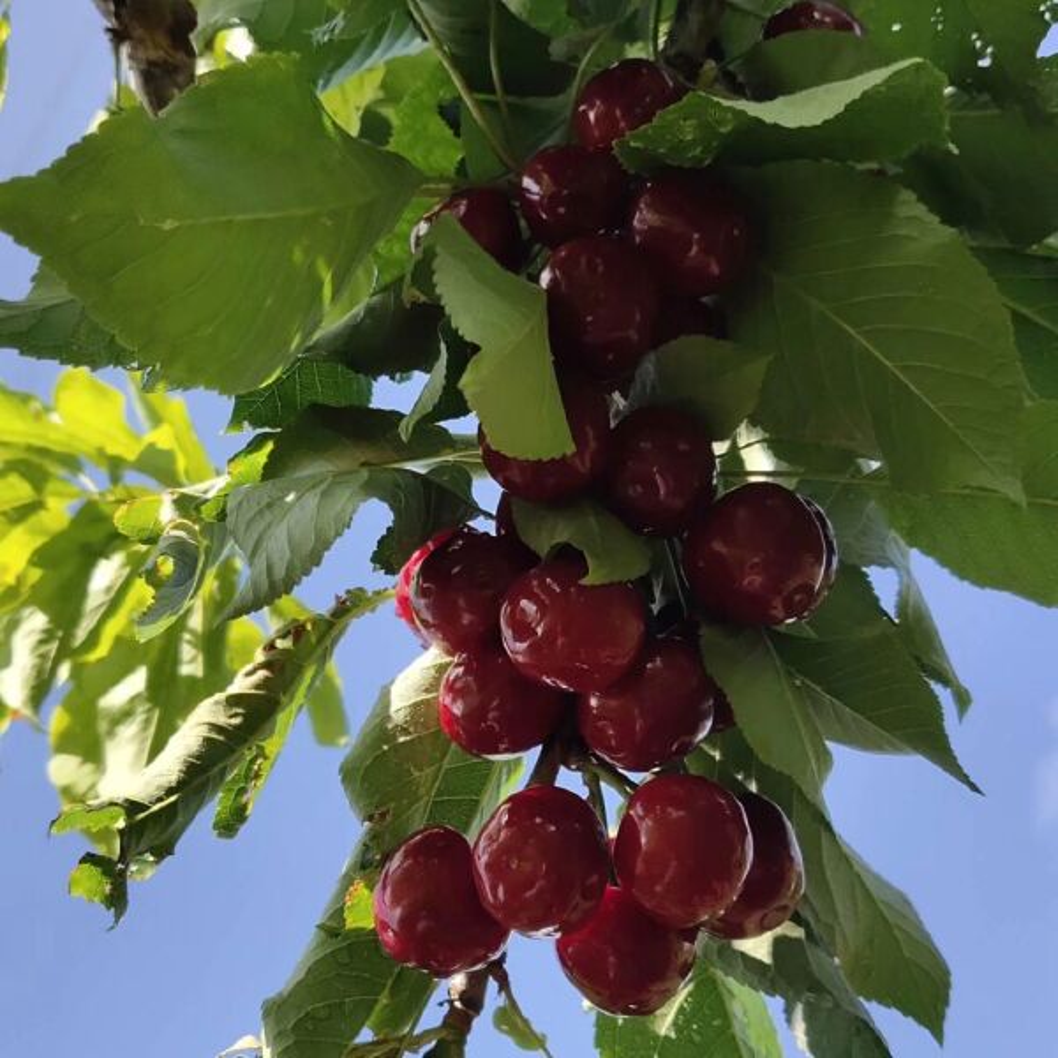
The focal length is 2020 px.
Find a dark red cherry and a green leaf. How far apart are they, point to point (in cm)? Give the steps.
Dark red cherry: pixel (683, 849), depth ≈ 34.0 cm
Green leaf: pixel (879, 332), depth ≈ 33.7 cm
Gap in the image plane ≈ 9.2 cm
Depth gap = 34.0 − 33.7 = 0.3 cm
Straight-line distance = √(gap in the image plane² + depth gap²) = √(9.2² + 0.3²) = 9.2 cm
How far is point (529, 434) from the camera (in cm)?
31.4
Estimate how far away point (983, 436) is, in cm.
32.7
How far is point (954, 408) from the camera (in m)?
0.329
